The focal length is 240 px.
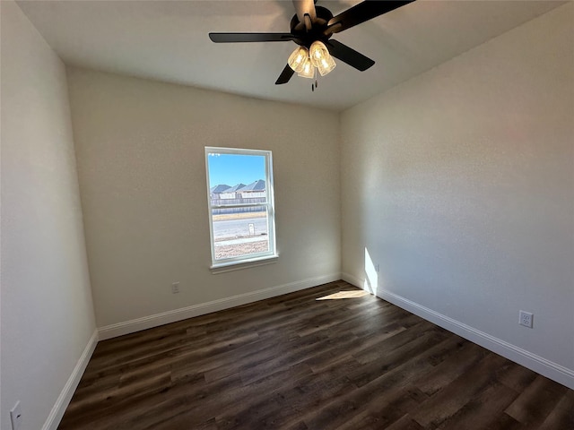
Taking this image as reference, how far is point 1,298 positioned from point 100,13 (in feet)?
5.70

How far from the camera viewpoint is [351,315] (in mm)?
2723

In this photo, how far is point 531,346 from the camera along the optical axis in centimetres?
186

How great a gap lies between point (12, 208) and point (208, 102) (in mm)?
1959

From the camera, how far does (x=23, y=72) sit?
148 centimetres

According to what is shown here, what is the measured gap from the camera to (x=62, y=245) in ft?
5.88

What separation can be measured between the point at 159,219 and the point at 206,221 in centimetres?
48

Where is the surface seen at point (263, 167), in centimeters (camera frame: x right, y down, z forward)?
(-31, -62, 316)

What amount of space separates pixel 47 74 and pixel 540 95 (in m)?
3.55

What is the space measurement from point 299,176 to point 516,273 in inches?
93.1

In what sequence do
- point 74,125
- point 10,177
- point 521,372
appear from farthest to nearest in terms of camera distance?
1. point 74,125
2. point 521,372
3. point 10,177

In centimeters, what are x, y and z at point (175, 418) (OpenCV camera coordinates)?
(-70, 129, 153)

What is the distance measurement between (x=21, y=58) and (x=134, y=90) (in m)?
0.93

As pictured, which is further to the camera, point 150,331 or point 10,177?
point 150,331

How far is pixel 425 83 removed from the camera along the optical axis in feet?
7.95

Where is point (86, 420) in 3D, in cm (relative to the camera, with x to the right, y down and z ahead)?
(-127, 130, 153)

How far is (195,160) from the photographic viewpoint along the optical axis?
267cm

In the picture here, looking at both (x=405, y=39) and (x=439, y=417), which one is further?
(x=405, y=39)

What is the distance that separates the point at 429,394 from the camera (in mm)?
1652

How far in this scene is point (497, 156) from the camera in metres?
1.96

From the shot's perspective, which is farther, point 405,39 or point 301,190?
point 301,190

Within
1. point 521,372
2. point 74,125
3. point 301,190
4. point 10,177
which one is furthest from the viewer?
point 301,190

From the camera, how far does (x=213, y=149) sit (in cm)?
281
